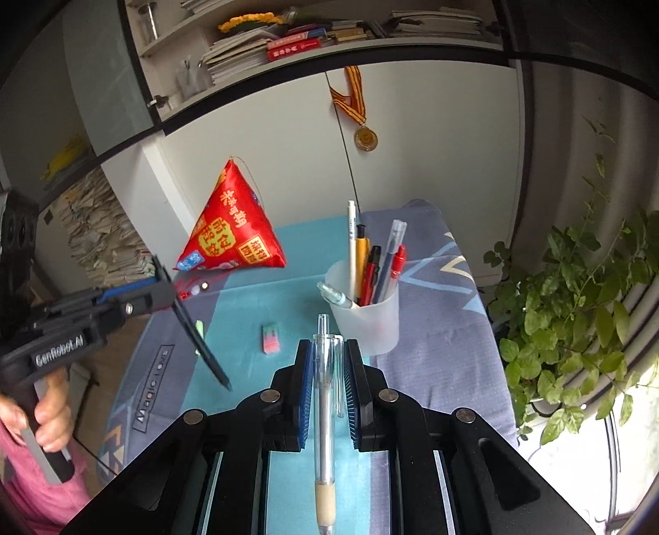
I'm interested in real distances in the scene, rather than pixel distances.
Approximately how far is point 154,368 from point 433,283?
45.8 centimetres

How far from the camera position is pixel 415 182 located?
2.105 ft

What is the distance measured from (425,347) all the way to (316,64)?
63.8cm

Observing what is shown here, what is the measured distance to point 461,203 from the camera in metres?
0.665

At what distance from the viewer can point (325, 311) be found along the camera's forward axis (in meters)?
0.344

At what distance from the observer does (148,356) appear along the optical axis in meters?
0.356

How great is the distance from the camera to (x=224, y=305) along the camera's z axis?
0.401 metres

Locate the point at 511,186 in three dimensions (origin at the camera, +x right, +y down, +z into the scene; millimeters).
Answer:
(570, -295, 594)

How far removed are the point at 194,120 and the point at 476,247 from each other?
3.204 feet

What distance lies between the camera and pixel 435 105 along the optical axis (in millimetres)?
479

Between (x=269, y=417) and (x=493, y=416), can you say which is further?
(x=493, y=416)

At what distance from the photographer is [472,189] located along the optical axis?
629mm

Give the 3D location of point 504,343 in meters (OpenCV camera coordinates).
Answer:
(0.355, 0.125, 0.407)

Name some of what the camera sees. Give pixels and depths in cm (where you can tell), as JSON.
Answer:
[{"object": "leafy plant", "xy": [576, 320]}, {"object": "clear pen", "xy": [323, 411]}, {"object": "translucent white cup", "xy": [367, 320], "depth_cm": 22.9}, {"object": "pink-green eraser", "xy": [270, 338], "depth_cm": 32.2}]

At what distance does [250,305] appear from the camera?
0.387 metres

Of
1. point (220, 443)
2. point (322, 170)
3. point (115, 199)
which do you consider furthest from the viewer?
point (115, 199)

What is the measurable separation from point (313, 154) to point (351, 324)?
0.530 metres

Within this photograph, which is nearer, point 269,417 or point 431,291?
point 269,417
